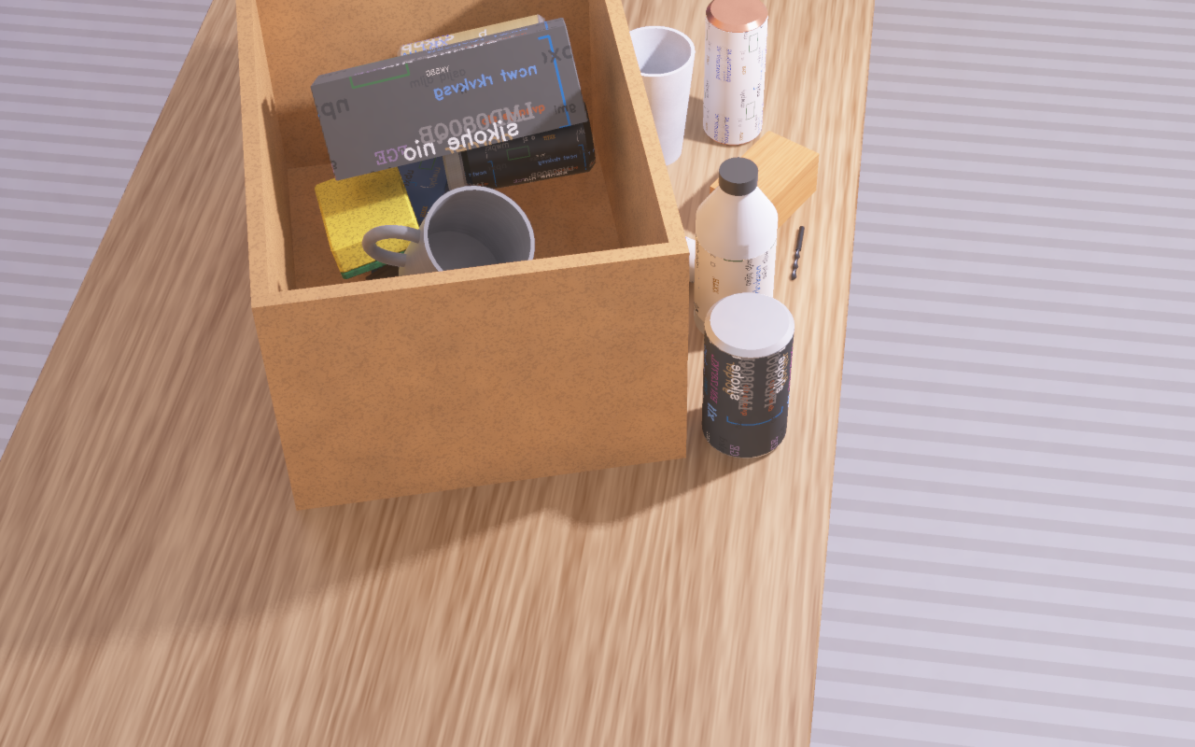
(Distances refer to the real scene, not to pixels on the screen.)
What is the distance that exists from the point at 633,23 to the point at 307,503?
64.0 cm

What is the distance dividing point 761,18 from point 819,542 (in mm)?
476

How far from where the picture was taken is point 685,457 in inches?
58.66

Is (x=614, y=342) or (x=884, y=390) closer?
(x=614, y=342)

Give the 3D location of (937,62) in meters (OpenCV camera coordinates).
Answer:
(0.534, -0.488, 3.032)

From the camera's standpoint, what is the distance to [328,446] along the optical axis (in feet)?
4.647

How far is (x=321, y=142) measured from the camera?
5.596 feet

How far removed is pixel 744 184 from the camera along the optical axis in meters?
1.464

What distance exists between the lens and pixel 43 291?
8.965 ft

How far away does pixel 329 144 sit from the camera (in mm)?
1482

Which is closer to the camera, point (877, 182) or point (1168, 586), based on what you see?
point (1168, 586)

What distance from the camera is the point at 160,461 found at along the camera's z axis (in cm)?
150.0

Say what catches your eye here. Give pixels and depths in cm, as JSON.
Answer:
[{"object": "can", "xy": [734, 70], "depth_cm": 166.6}, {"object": "bottle", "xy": [734, 239], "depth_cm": 148.6}]

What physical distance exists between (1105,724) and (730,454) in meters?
0.943

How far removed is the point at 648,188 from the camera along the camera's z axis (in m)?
1.408

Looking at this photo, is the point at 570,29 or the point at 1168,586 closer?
the point at 570,29

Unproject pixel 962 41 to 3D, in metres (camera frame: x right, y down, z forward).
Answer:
(0.578, -0.526, 3.065)

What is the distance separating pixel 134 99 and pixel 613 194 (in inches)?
62.24
